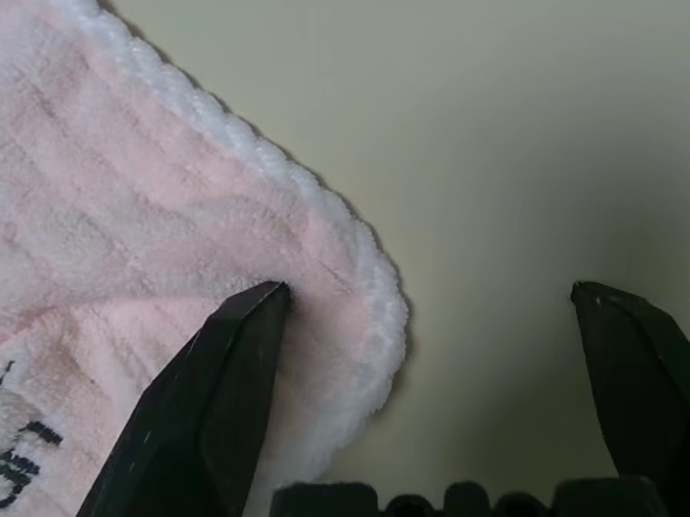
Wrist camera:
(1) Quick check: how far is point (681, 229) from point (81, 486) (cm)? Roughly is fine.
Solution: Straight line: 16 cm.
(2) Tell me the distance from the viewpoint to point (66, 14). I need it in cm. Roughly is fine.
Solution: 13 cm or so.
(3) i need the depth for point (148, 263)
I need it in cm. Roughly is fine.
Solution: About 13 cm from the camera.
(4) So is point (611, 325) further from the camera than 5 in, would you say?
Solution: no
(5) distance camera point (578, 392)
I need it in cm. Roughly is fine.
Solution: 13 cm, roughly.
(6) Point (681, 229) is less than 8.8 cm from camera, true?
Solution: no
